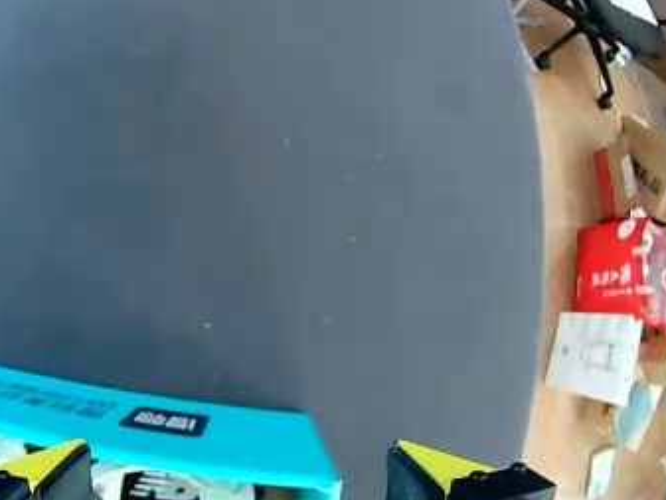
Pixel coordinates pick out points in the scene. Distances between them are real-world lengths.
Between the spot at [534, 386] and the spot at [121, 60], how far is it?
Roughly 53.0 cm in a straight line.

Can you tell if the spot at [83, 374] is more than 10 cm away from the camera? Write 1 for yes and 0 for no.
1

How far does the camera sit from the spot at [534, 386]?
It's about 38.2 cm away.

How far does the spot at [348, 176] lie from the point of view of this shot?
The spot at [348, 176] sits about 37.1 cm away.

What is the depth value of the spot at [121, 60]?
35.0 cm, roughly.

